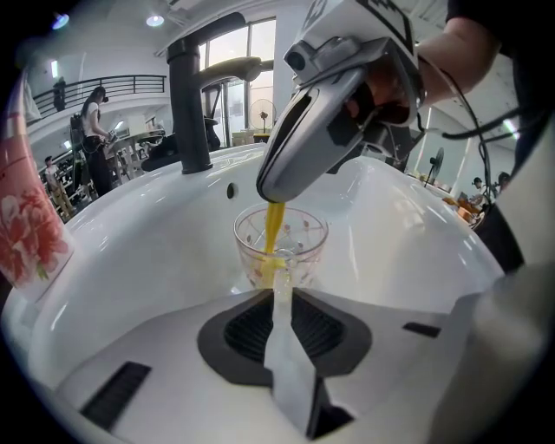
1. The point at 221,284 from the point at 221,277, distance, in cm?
Just about 0.8 centimeters.
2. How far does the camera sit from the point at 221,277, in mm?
I'd say 147 millimeters.
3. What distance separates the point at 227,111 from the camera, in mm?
3287 millimeters from the camera.
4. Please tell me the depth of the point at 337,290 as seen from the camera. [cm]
It's roughly 15.4 centimeters from the lens.
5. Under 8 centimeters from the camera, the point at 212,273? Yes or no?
No
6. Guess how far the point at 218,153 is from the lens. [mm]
Looks like 251 millimeters.
